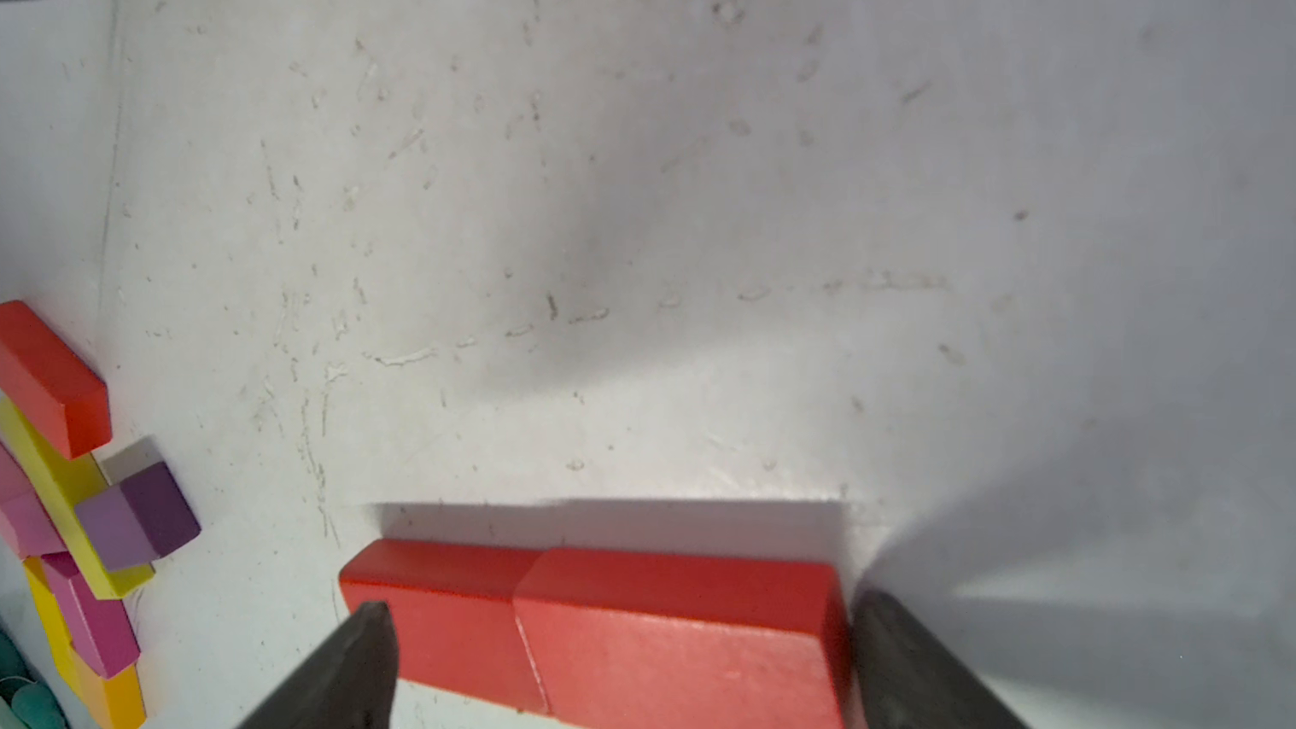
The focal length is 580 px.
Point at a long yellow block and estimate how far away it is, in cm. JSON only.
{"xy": [62, 479], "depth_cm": 23.7}
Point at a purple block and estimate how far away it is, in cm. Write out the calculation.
Pixel: (137, 518)
Edge pixels: (118, 484), (158, 558)
Size in pixels = √((158 - 118)² + (558 - 484)²) = 84 px
Actual size ≈ 2.8 cm
Depth = focal length × actual size / size in pixels = 580 × 2.8 / 84 = 19.3 cm
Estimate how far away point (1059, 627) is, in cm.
8.4
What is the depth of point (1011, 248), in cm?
7.3
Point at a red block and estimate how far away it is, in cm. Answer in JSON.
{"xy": [444, 586], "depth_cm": 12.8}
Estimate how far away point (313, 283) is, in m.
0.14
